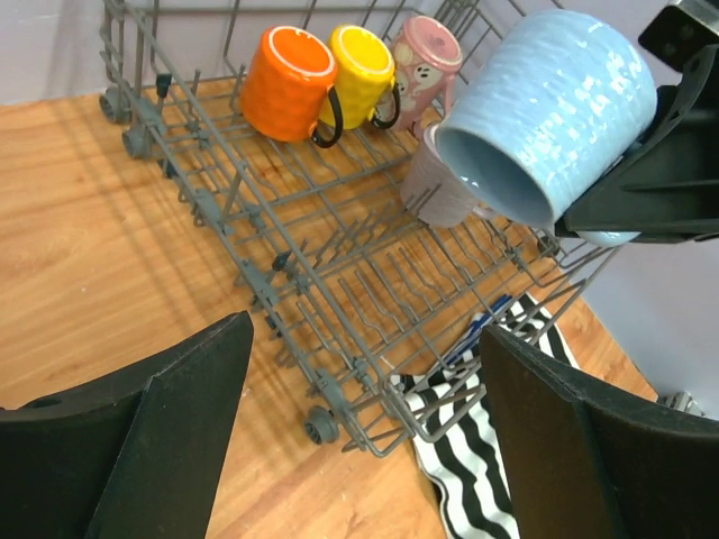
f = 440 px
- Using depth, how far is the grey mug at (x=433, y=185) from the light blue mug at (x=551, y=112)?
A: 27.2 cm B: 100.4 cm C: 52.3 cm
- A
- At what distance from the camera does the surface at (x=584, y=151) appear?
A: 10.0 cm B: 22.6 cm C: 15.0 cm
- B
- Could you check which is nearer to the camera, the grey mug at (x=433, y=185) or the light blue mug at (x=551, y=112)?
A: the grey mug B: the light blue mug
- B
